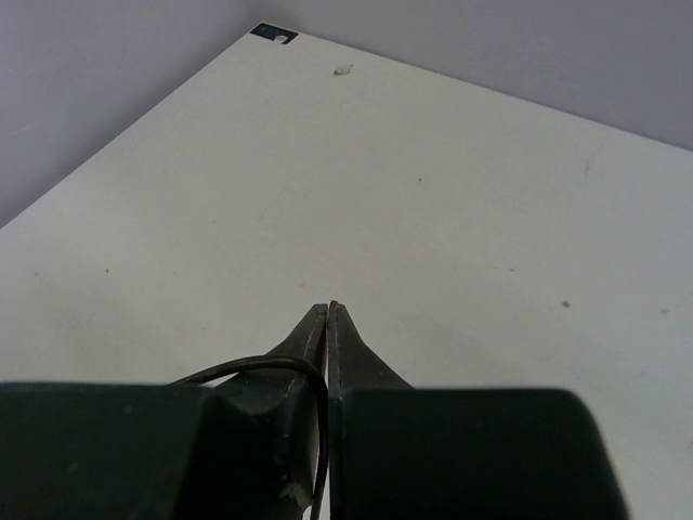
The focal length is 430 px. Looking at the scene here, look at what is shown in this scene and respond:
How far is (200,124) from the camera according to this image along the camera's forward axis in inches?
26.13

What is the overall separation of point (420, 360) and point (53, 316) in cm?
45.5

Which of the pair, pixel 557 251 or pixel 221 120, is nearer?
pixel 557 251

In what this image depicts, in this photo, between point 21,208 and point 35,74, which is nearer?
point 35,74

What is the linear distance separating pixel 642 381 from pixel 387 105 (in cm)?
43.0

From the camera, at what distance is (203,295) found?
480mm

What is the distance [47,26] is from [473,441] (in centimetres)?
80.1

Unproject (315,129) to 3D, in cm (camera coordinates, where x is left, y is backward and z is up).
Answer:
(4.3, -58.3, 18.8)

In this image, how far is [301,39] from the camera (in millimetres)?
720

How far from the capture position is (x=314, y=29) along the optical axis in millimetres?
704

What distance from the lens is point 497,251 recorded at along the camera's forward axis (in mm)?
414

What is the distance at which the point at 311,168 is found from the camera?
54.5 cm

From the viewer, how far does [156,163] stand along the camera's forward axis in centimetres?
63.9

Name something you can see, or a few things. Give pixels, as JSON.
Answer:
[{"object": "cable", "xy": [260, 365]}]

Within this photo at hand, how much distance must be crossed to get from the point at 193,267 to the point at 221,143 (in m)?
0.215

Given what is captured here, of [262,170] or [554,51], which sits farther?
[262,170]

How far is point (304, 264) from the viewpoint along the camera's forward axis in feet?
1.528

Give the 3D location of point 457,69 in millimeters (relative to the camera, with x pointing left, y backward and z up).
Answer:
(-146, -556, 259)
